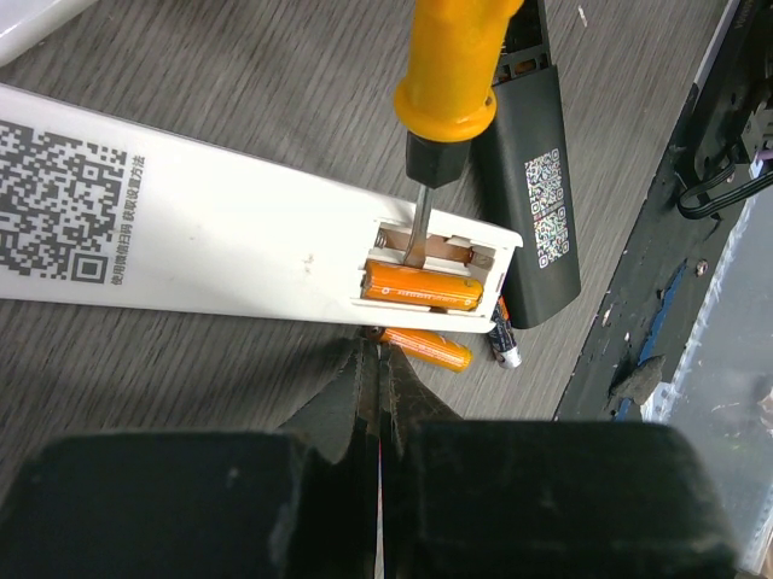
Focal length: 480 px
does the gripper need to shift left to line up with the screwdriver
Answer in JSON.
=> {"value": false}
How far do I shift left or right to line up with the orange battery at (390, 282)? In millimetres, please. Answer in JSON. Count left as positive.
=> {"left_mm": -4}
